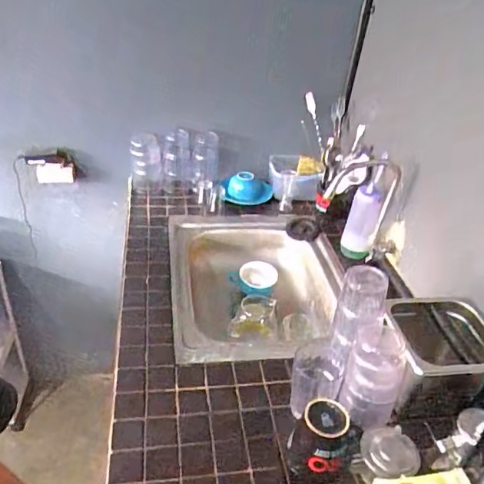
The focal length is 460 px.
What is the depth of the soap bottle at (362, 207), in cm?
107.6
